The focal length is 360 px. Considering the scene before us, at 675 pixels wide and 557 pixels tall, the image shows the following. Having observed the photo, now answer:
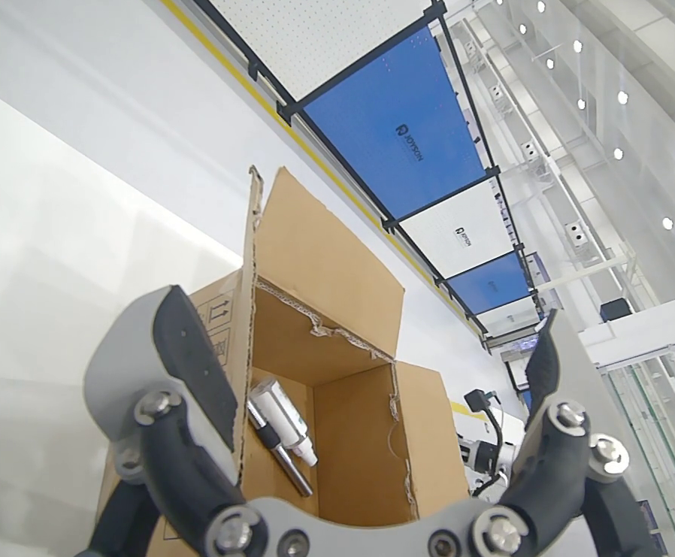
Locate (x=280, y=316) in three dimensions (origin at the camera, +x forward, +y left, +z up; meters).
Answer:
(0.402, 0.062, -0.042)

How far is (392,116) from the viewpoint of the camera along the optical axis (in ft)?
8.196

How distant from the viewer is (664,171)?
610.6cm

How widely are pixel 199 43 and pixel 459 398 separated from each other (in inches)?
136.38

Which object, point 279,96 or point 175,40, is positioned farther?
point 279,96

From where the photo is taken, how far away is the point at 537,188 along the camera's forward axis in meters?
6.974

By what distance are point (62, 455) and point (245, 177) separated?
1.664m

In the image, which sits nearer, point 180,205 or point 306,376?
point 306,376

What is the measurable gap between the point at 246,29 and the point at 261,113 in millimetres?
429

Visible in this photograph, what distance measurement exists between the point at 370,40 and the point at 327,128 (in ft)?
2.063

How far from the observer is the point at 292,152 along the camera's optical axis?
2360mm

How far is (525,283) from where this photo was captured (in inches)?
176.83

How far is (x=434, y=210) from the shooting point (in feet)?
10.767

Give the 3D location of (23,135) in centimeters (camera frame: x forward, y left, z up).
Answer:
(37.6, 31.5, 14.3)

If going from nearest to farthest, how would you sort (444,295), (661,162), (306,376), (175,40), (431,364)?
(306,376), (175,40), (431,364), (444,295), (661,162)

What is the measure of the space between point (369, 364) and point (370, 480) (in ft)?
0.516

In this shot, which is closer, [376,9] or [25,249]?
[25,249]

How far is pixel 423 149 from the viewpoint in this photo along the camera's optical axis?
2.724 meters

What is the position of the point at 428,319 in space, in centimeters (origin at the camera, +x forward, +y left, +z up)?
(350.0, -91.1, -40.4)

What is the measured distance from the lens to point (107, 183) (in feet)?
1.432

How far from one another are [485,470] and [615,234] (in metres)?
8.280

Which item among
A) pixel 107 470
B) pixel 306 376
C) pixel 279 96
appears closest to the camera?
pixel 107 470

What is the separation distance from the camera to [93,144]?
1.167 m
